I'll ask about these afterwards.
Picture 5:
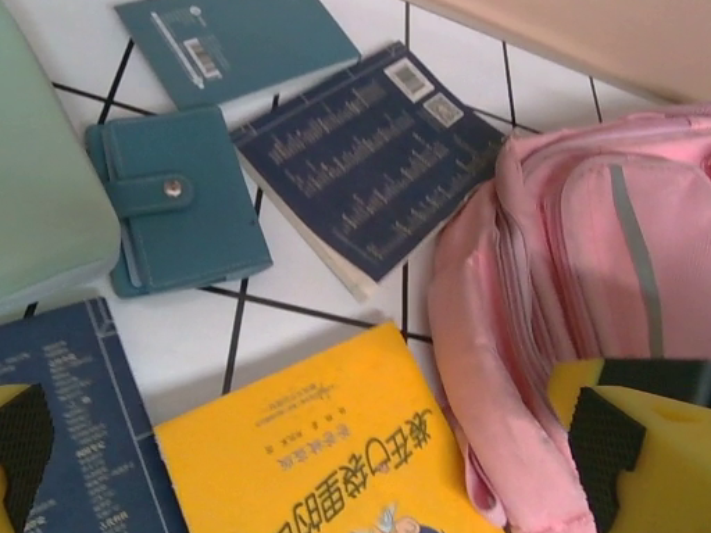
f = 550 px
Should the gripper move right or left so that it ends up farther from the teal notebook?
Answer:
right
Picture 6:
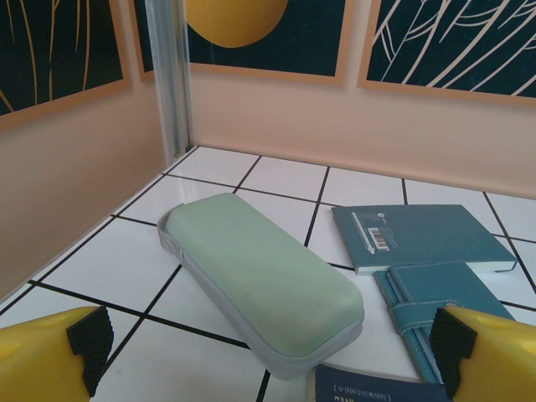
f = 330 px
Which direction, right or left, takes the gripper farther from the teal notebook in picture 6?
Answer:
left
